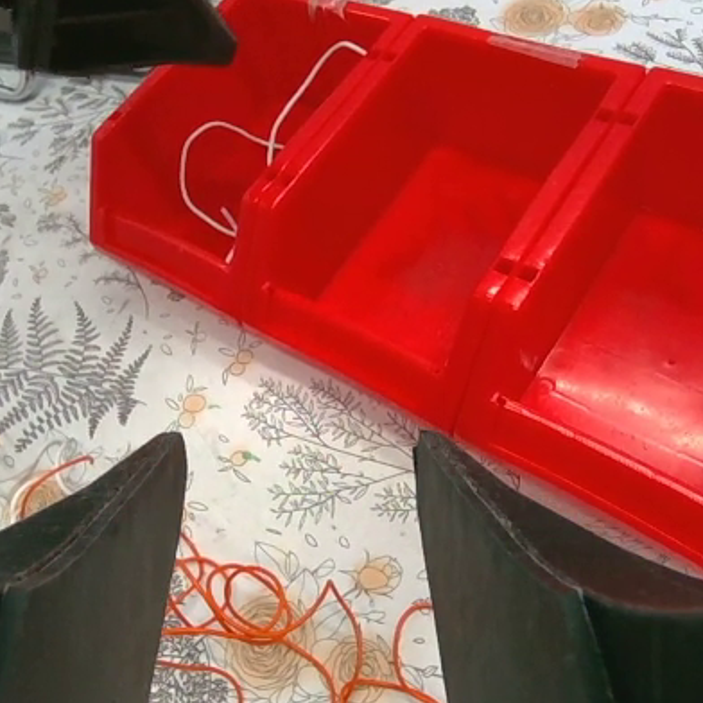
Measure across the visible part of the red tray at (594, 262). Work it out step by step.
Real size ≈ 18.0 cm
Edge pixels: (411, 411), (599, 58)
Size in the image = √((599 − 411)² + (411 − 58)²) = 400 px
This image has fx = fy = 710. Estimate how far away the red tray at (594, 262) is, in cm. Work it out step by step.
Depth = focal length × real size / size in the image = 710 × 18.0 / 400 = 31.9 cm
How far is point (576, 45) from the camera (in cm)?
43.4
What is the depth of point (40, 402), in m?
0.402
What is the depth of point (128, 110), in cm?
38.4
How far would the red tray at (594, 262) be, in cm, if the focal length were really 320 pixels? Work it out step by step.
Depth = focal length × real size / size in the image = 320 × 18.0 / 400 = 14.4 cm
